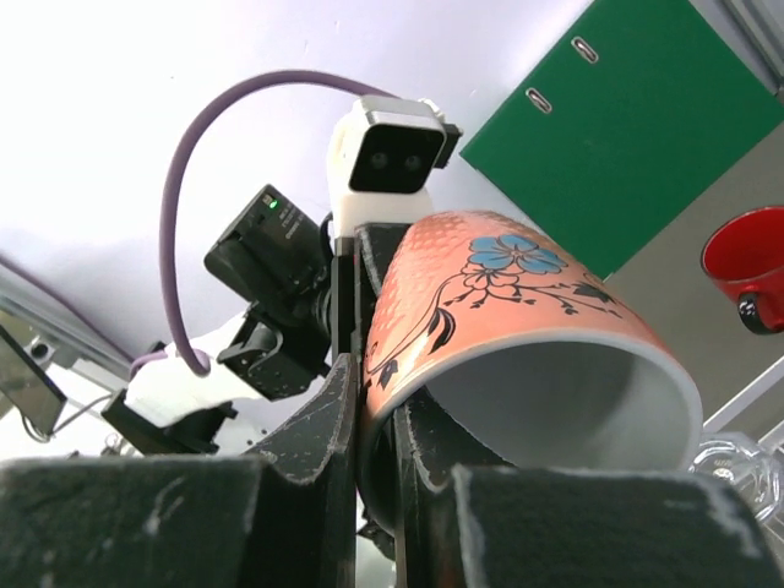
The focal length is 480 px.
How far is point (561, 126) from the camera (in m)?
0.629
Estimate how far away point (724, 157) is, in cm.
63.0
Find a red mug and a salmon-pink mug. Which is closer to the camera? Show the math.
Red mug: pixel (744, 251), depth ≈ 47.9 cm
Salmon-pink mug: pixel (491, 319), depth ≈ 10.2 cm
Compare the depths: 10.2 < 47.9
Answer: salmon-pink mug
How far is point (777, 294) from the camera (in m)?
0.416
